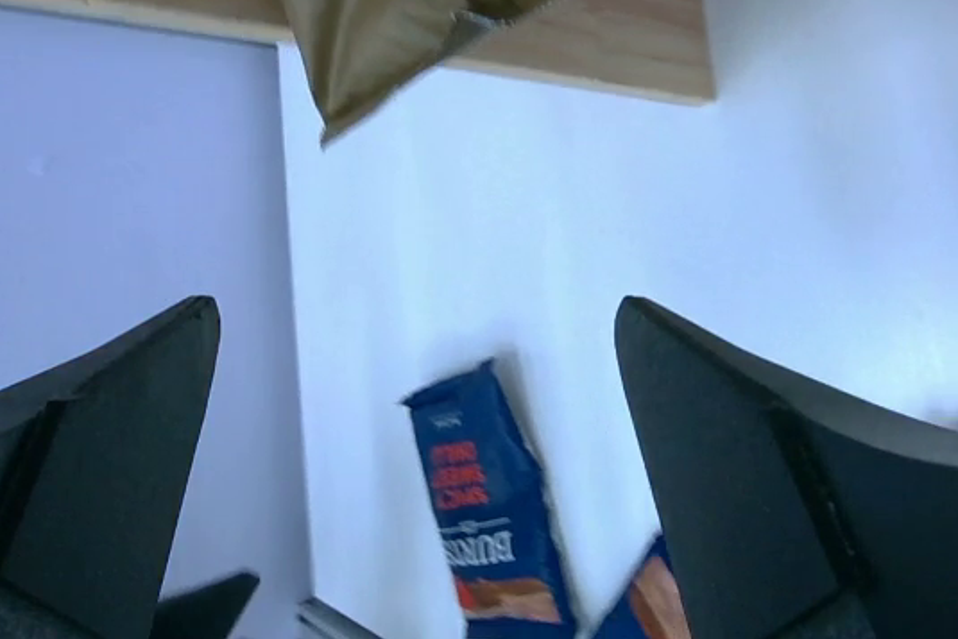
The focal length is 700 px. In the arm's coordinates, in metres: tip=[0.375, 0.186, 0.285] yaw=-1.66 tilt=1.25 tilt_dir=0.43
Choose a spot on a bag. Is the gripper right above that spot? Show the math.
Bag: pixel (480, 471)
Spot straight below the gripper: (948, 295)
Gap right in the image: about -0.296 m
Gap up in the image: about -0.129 m
Image right, in the arm's axes = (cos(yaw), sin(yaw)) = (cos(-1.66), sin(-1.66)) = (-0.089, -0.996)
Image up, in the arm's axes = (-sin(yaw), cos(yaw)) = (0.996, -0.089)
Move = gap right * image right + gap up * image up = -0.296 * (-0.089, -0.996) + (-0.129) * (0.996, -0.089) = (-0.102, 0.306) m
Goal = tip + move = (0.375, 0.186) + (-0.102, 0.306) = (0.273, 0.492) m
Length of the move = sqrt((-0.102)^2 + 0.306^2) = 0.323 m
Lined up (within 0.02 m)? 0.323 >= 0.02, so no
